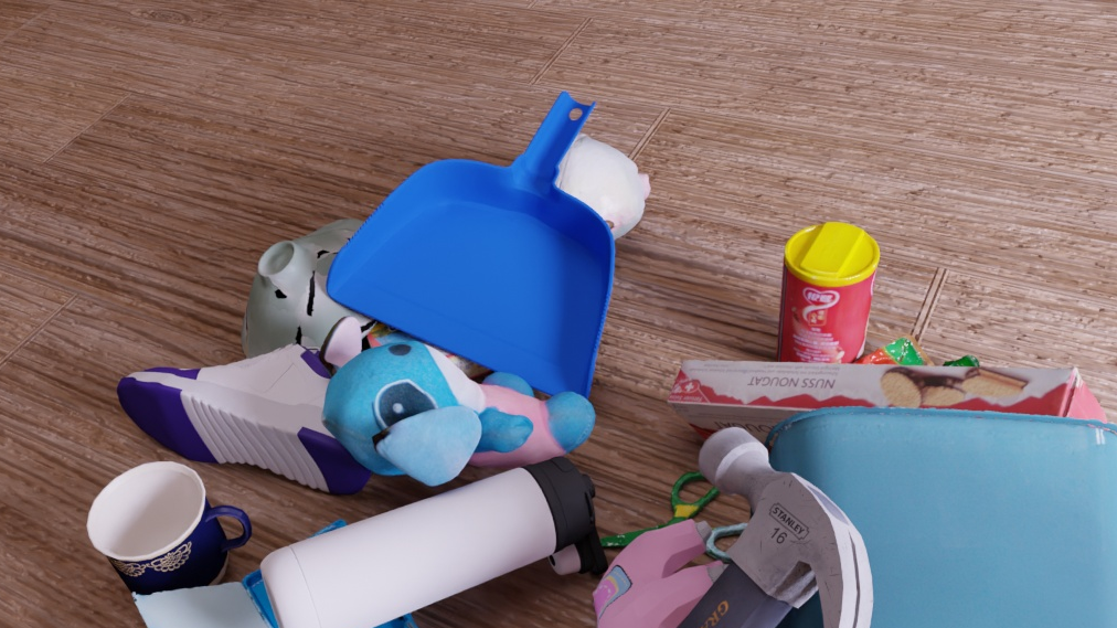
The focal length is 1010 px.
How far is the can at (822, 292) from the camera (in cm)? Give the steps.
Edges: (830, 221), (830, 363)
Real span ≈ 11.1 cm
Span in the image = 363 − 221 = 142 px
Depth = focal length × real span ÷ span in the image = 1010 × 11.1 ÷ 142 = 79.0 cm
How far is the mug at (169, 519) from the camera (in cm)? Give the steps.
Edges: (106, 485), (220, 578)
Real span ≈ 11.0 cm
Span in the image = √((220 − 106)² + (578 − 485)²) = 147 px
Depth = focal length × real span ÷ span in the image = 1010 × 11.0 ÷ 147 = 75.6 cm
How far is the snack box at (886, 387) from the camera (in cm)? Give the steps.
Edges: (668, 401), (1098, 401)
Real span ≈ 28.6 cm
Span in the image = 1098 − 668 = 430 px
Depth = focal length × real span ÷ span in the image = 1010 × 28.6 ÷ 430 = 67.2 cm
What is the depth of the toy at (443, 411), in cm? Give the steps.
Edges: (322, 348), (587, 439)
Real span ≈ 21.0 cm
Span in the image = √((587 − 322)² + (439 − 348)²) = 280 px
Depth = focal length × real span ÷ span in the image = 1010 × 21.0 ÷ 280 = 75.8 cm
